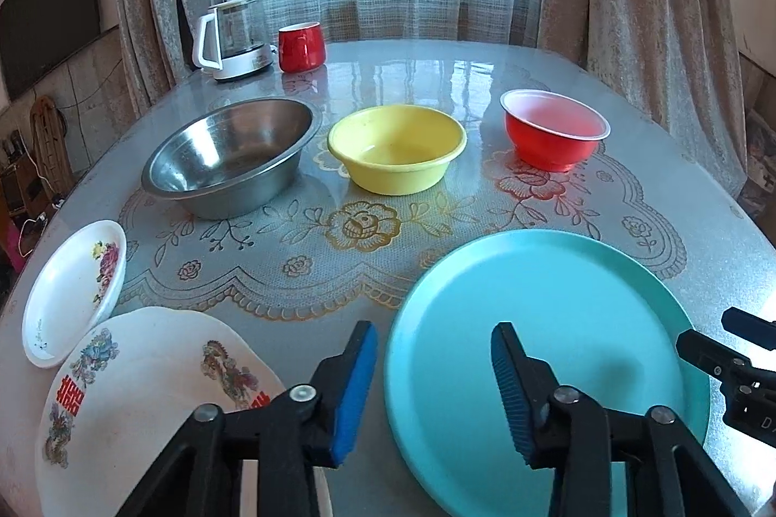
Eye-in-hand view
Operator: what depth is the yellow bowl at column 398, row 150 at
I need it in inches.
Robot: 13in
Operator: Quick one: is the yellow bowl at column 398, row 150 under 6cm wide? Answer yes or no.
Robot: no
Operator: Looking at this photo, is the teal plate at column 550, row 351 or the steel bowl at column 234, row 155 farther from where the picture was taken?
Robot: the steel bowl
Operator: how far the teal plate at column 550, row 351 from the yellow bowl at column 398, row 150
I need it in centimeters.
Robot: 23cm
